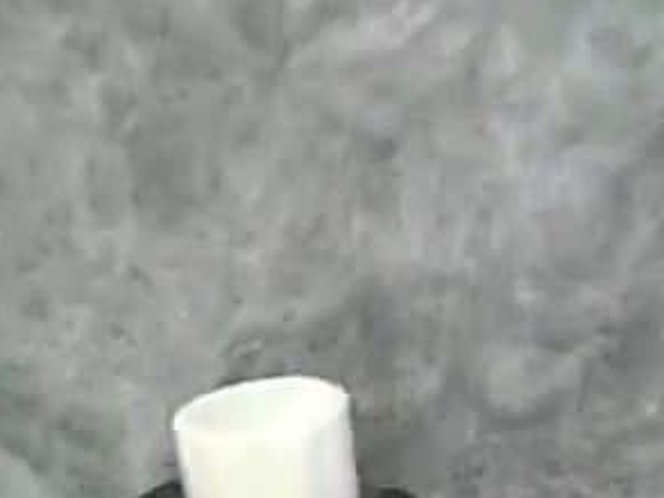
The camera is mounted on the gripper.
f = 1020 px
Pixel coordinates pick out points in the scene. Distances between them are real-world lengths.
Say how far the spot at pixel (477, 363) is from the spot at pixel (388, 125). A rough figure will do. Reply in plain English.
roughly 34 millimeters

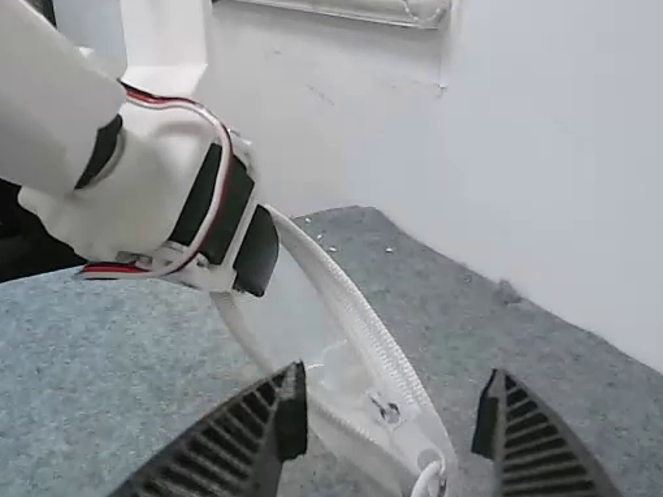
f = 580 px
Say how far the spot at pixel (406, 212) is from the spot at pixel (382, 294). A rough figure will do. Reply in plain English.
roughly 199 millimeters

